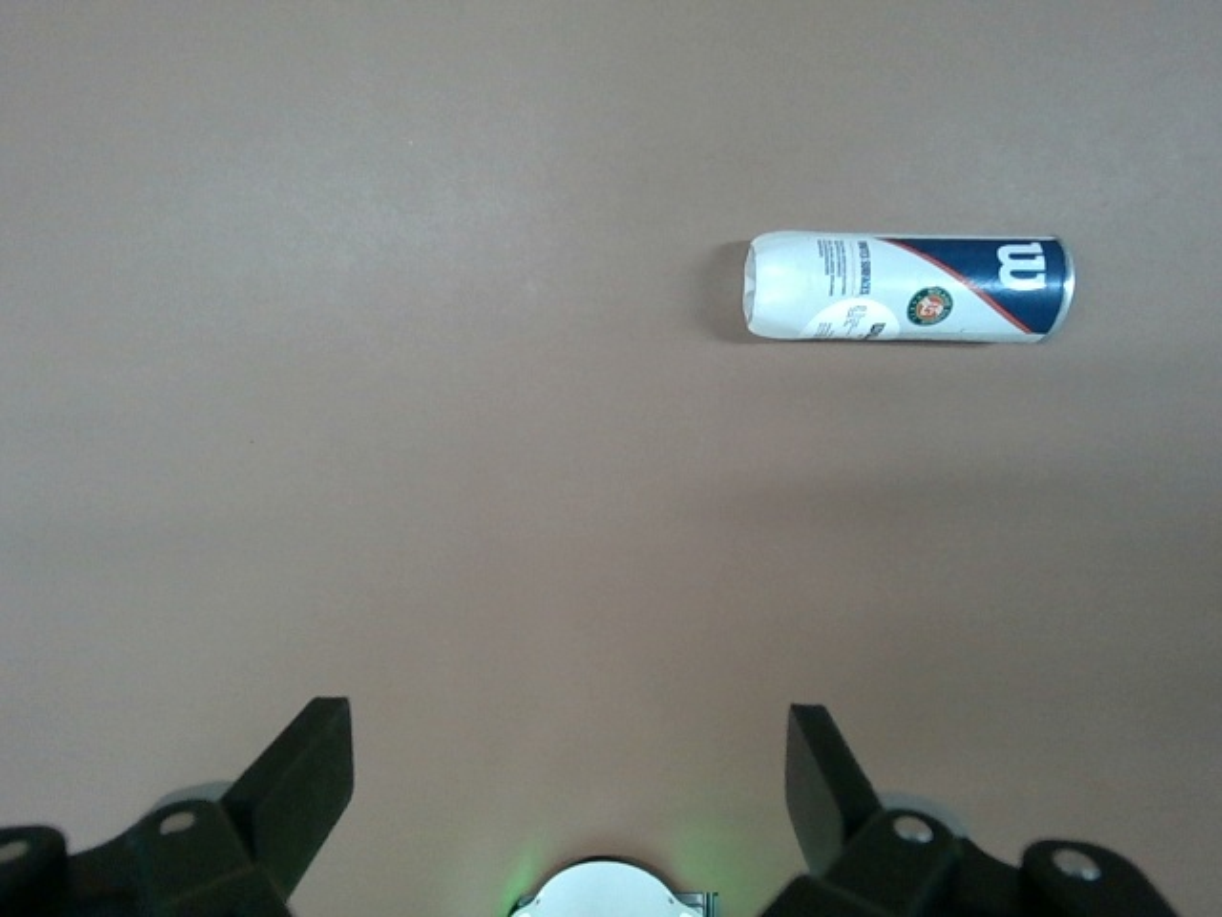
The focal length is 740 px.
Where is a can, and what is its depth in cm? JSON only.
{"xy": [812, 285], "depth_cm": 49.7}
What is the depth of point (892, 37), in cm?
52.6
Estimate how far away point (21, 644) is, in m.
0.658
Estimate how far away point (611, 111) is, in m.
0.543
